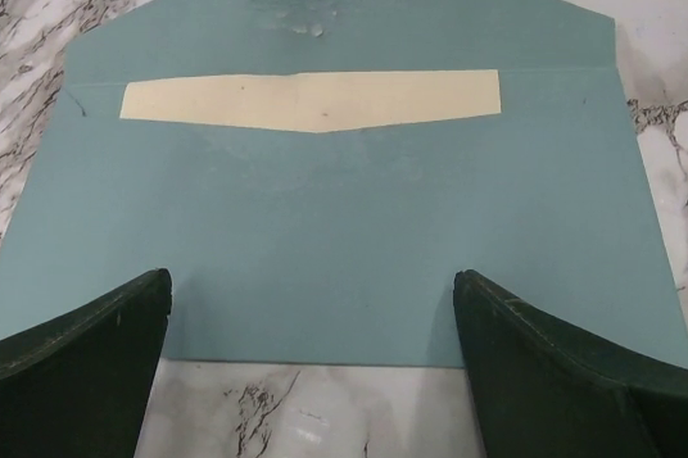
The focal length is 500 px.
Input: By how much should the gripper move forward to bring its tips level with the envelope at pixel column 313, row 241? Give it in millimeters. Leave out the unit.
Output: 19
